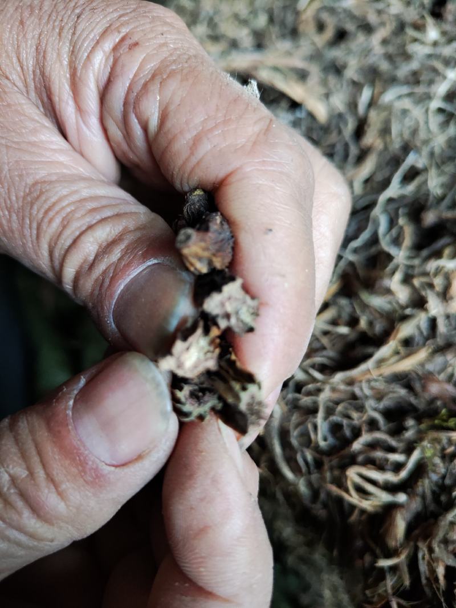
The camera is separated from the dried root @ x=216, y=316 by 10.8 cm.
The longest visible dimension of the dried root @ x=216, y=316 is 3.3 cm.
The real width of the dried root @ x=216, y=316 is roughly 1.1 cm.
